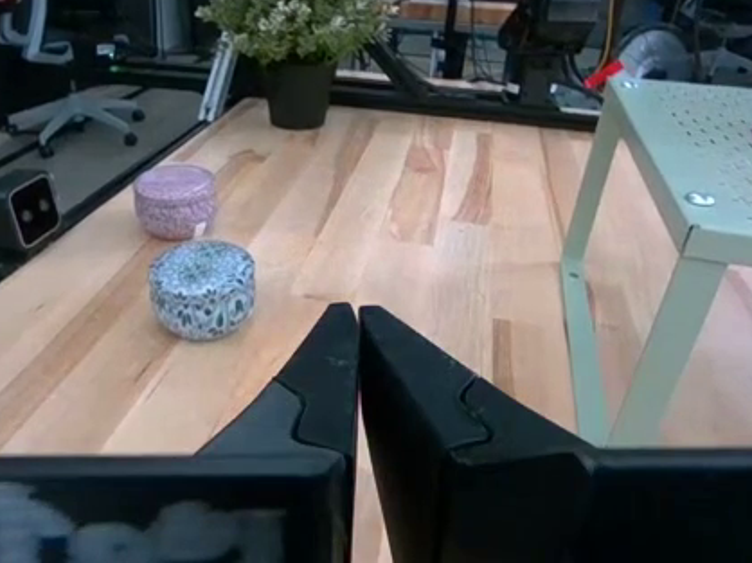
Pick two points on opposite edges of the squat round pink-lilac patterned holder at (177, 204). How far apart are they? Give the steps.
Actual span ≈ 5.9 cm
Edge pixels: (135, 202), (216, 202)
Span in pixels = 216 - 135 = 81 px
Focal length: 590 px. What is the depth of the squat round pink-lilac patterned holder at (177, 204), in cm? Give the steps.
Depth = focal length × actual span / span in pixels = 590 × 5.9 / 81 = 43.0 cm
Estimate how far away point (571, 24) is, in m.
0.646
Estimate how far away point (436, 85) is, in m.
0.797
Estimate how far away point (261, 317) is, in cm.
37.0
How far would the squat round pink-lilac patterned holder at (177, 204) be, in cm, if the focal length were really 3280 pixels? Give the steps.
Depth = focal length × actual span / span in pixels = 3280 × 5.9 / 81 = 238.9 cm
